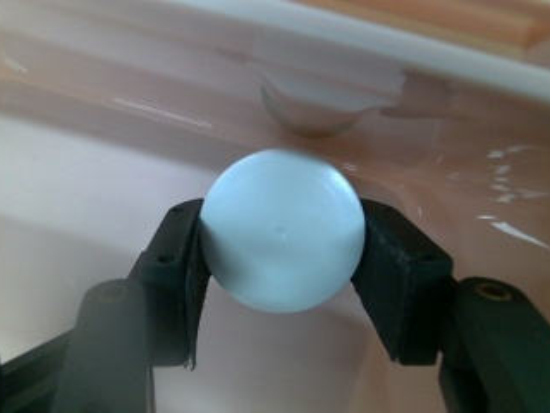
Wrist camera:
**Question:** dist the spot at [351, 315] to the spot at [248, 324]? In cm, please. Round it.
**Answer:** 5

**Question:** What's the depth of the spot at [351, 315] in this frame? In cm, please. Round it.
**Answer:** 17

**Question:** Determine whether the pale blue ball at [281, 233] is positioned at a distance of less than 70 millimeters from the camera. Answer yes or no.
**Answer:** No

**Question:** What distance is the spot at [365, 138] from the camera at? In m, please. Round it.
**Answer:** 0.15

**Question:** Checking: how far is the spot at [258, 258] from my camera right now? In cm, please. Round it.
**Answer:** 9

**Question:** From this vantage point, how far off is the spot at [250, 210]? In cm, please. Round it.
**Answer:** 9

